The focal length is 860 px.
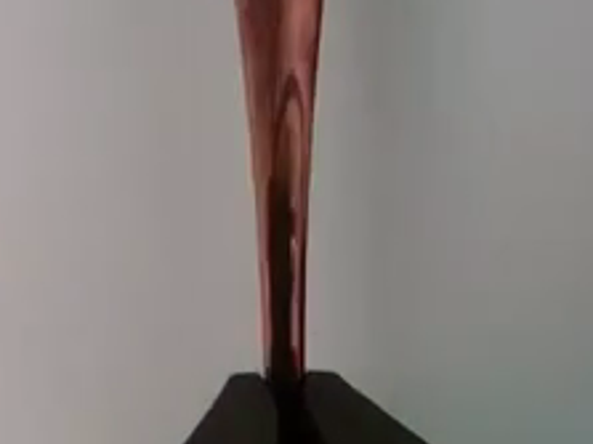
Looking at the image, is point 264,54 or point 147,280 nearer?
point 264,54

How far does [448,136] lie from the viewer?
124mm

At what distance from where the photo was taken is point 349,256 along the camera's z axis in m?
0.128

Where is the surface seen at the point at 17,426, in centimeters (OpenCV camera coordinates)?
(-5.1, 3.8, 15.1)

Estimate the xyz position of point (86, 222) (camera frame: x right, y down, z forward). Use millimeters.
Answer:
(-37, 0, 148)

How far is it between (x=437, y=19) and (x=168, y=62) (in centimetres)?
4.4

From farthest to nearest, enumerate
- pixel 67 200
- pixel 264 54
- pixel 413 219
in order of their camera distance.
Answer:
pixel 67 200
pixel 413 219
pixel 264 54

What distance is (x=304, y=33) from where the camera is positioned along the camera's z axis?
0.102 metres

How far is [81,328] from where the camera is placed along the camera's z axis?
0.147 m

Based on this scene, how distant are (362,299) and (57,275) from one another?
0.186ft

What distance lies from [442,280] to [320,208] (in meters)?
0.021

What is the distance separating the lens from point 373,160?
0.419ft

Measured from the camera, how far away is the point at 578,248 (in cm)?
11.6

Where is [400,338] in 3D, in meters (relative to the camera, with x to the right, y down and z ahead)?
(0.014, 0.017, 0.125)

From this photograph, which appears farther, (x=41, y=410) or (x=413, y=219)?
(x=41, y=410)

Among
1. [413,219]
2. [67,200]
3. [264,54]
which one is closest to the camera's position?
[264,54]

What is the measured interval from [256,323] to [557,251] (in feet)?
0.148

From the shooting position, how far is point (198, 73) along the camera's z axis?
14.0cm

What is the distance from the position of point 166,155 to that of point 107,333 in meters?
0.032

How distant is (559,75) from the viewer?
0.118 meters

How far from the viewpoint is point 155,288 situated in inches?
5.57
